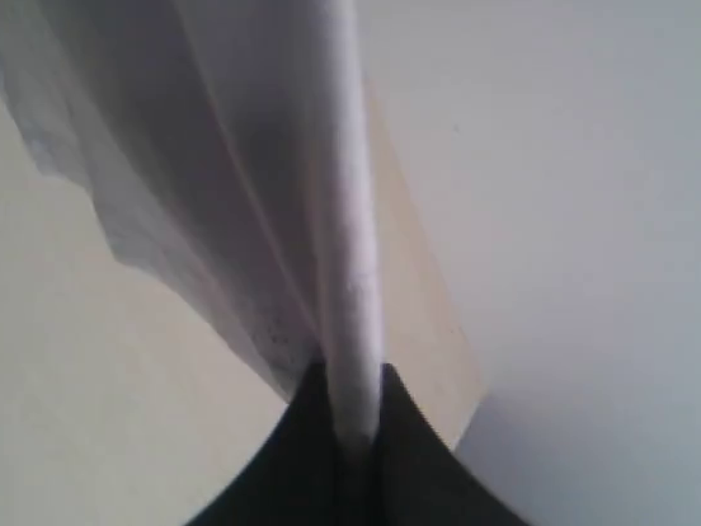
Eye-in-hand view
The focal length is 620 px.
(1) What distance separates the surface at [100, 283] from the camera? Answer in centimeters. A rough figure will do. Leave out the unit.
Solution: 40
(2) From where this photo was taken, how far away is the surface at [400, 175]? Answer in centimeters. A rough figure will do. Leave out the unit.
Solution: 65
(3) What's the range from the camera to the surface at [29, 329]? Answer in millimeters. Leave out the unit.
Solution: 364
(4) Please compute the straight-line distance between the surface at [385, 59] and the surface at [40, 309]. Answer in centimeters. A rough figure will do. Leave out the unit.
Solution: 37
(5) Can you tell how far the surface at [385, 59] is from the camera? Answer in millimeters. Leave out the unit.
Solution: 577
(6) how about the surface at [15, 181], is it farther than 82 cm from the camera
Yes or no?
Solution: No
